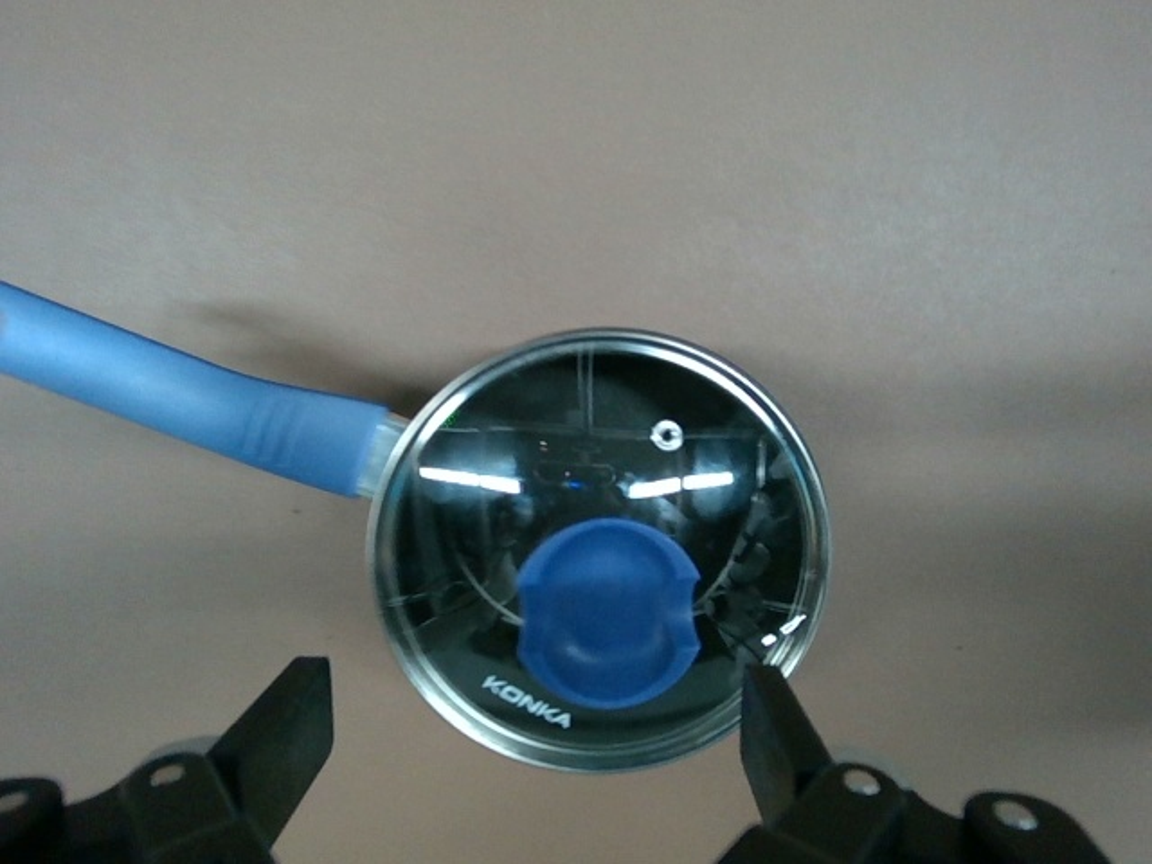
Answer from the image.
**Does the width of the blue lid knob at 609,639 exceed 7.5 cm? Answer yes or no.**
No.

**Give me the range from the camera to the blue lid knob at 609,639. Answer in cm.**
22.0 cm.

